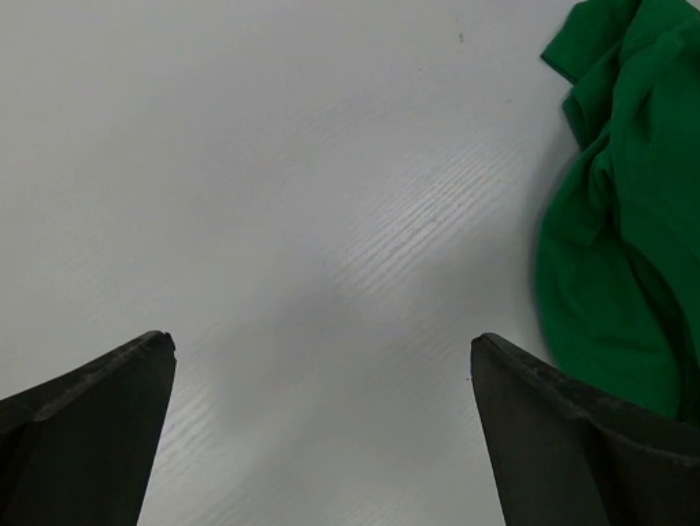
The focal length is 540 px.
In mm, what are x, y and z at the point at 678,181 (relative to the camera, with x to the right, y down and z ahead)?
(176, -43, 287)

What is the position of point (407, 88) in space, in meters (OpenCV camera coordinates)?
(0.035, -0.107, 0.332)

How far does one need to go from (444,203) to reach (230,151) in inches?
5.09

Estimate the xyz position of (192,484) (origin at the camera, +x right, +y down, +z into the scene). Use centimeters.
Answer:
(-8.4, 11.7, 27.8)

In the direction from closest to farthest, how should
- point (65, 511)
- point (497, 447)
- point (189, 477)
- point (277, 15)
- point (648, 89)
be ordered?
point (65, 511) < point (497, 447) < point (189, 477) < point (648, 89) < point (277, 15)

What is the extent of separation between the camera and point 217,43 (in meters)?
0.321

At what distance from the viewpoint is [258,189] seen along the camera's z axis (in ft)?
1.015

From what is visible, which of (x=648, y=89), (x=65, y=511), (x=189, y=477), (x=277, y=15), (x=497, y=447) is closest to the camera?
(x=65, y=511)

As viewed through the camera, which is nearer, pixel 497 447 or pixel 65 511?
pixel 65 511

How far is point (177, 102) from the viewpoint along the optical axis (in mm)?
312

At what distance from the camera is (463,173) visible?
0.328 meters

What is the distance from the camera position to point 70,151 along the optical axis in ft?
0.981

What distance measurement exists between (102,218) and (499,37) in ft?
0.875

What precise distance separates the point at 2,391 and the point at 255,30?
9.74 inches

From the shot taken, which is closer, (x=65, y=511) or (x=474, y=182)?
(x=65, y=511)

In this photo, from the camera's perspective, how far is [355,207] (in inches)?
12.41

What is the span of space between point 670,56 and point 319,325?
24.6cm

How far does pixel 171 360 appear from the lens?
0.496 ft

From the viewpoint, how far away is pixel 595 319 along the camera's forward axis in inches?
11.86

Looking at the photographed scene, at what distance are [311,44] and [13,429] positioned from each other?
0.973ft

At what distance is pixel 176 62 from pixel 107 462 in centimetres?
26.8

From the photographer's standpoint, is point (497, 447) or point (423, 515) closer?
point (497, 447)

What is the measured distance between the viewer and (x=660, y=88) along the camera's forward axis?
0.303 meters
